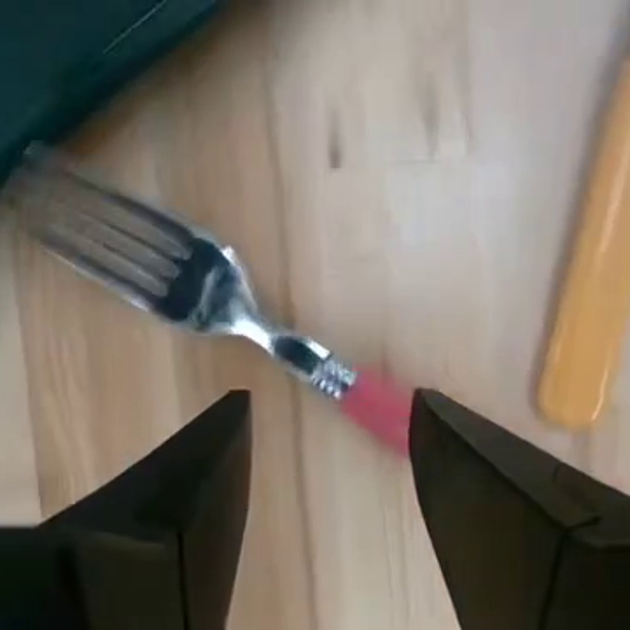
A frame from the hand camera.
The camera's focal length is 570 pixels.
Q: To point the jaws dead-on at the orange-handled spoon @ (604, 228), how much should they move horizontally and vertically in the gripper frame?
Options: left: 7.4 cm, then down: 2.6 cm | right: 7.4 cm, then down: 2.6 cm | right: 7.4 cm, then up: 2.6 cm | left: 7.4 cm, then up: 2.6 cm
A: right: 7.4 cm, then up: 2.6 cm
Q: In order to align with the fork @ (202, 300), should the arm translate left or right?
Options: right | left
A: left
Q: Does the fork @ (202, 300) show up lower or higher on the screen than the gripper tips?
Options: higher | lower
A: higher
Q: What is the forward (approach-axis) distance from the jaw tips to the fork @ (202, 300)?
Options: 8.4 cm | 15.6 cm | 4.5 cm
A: 4.5 cm
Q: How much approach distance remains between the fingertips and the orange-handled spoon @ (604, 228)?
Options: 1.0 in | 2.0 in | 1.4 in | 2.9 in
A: 2.0 in
